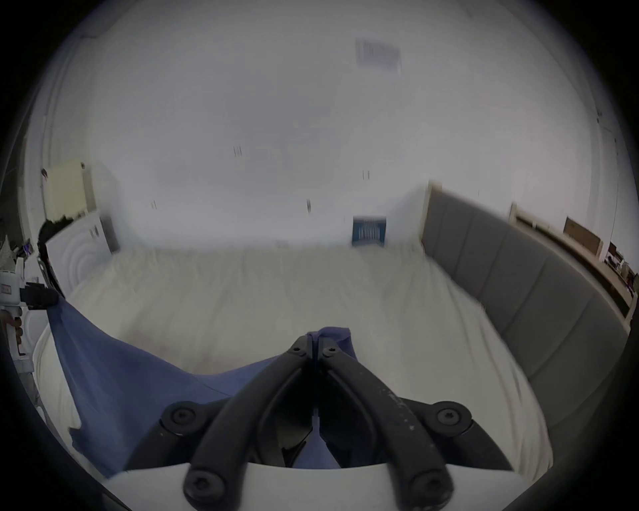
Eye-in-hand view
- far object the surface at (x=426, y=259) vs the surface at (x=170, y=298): surface at (x=426, y=259)
